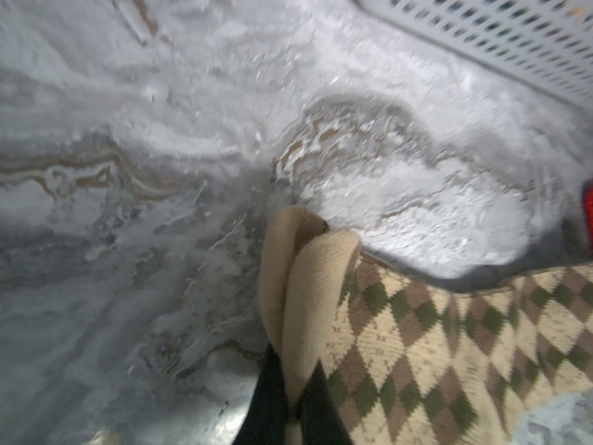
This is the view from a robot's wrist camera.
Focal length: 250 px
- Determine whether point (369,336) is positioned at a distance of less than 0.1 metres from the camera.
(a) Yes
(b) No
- b
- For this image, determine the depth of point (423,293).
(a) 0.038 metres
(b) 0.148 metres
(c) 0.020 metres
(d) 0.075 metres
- b
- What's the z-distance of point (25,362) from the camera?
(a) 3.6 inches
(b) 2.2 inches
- a
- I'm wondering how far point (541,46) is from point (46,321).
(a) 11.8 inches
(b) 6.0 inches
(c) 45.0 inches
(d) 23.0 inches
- a
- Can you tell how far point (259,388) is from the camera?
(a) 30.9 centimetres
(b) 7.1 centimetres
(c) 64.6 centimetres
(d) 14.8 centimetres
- b
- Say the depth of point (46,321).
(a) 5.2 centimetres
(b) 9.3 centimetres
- b
